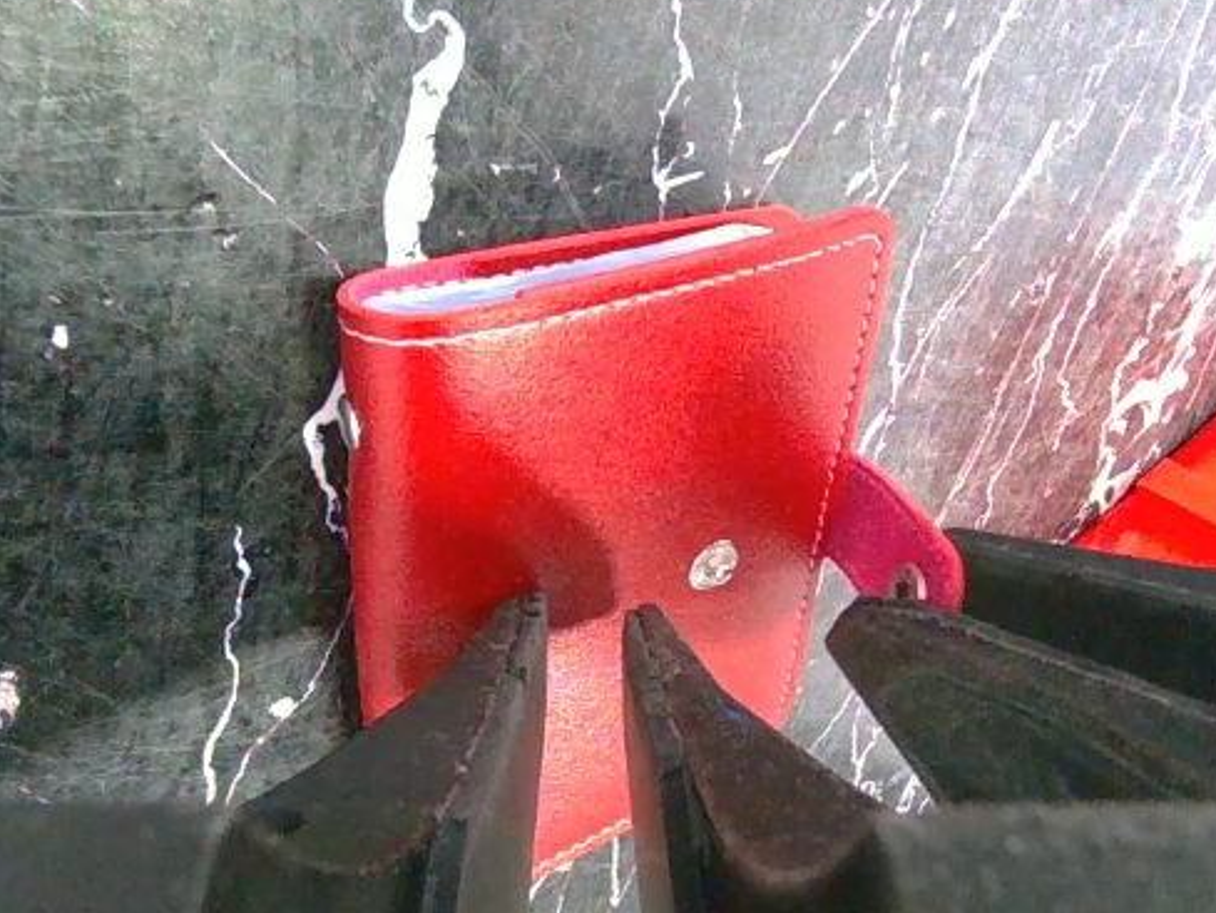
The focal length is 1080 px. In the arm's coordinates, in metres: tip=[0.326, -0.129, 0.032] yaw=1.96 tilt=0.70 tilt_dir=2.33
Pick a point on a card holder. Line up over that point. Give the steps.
Card holder: at (603, 411)
Where the gripper would land: (574, 615)
Offset right in the picture ≈ 0.005 m
Offset up in the picture ≈ 0.033 m
Picture right, in the arm's axes = (cos(yaw), sin(yaw)) = (cos(1.96), sin(1.96)) = (-0.379, 0.925)
Picture up, in the arm's axes = (-sin(yaw), cos(yaw)) = (-0.925, -0.379)
Move = offset right × picture right + offset up × picture up = 0.005 × (-0.379, 0.925) + 0.033 × (-0.925, -0.379) = (-0.032, -0.008) m
Target = tip + move = (0.326, -0.129) + (-0.032, -0.008) = (0.294, -0.137) m
Length of the move = √((-0.032)² + (-0.008)²) = 0.033 m
Lined up before moving (within 0.02 m)? 0.033 ≥ 0.02, so no
